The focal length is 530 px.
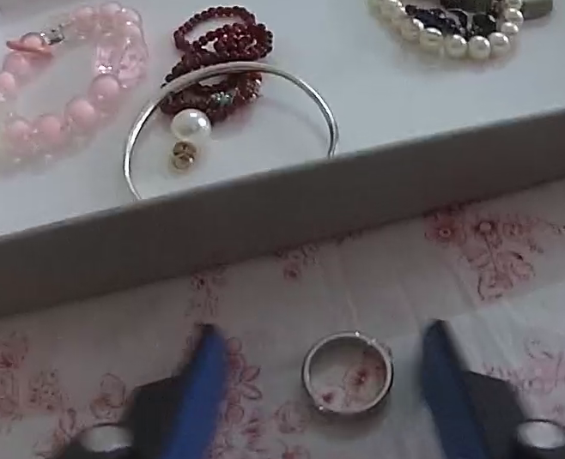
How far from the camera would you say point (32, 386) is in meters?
0.128

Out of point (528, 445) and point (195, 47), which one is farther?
point (195, 47)

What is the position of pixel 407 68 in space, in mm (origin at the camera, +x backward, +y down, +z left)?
(-191, -62, -47)

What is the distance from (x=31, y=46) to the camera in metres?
0.203

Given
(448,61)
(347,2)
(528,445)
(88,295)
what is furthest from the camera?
(347,2)

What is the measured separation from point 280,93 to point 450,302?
9.7cm

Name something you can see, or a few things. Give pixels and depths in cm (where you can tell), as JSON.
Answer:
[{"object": "garnet strand", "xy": [221, 51]}, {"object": "tray", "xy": [239, 241], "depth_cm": 13.6}, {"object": "ring", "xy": [348, 380]}]

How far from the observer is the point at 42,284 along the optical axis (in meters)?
0.130

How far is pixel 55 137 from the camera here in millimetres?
174

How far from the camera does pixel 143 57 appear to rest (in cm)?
19.6

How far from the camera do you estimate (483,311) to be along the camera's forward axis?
0.429ft

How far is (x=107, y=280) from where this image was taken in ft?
0.444

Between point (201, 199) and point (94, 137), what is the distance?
3.26 inches

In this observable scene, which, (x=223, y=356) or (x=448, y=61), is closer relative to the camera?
(x=223, y=356)

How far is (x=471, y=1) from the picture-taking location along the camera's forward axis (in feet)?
0.670

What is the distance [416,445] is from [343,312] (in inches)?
1.55

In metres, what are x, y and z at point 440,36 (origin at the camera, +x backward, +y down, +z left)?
(-0.190, -0.076, -0.061)

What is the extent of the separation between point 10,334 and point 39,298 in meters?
0.017
